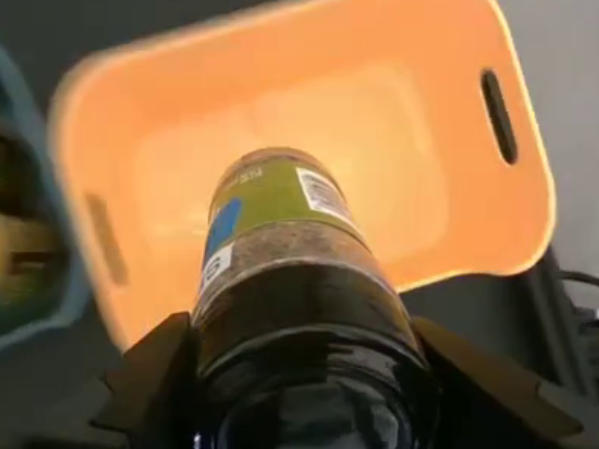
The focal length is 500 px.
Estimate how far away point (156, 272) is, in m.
0.284
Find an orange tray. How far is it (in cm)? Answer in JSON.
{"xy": [376, 113], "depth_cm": 29.6}
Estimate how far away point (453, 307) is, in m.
0.303
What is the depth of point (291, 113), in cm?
29.3
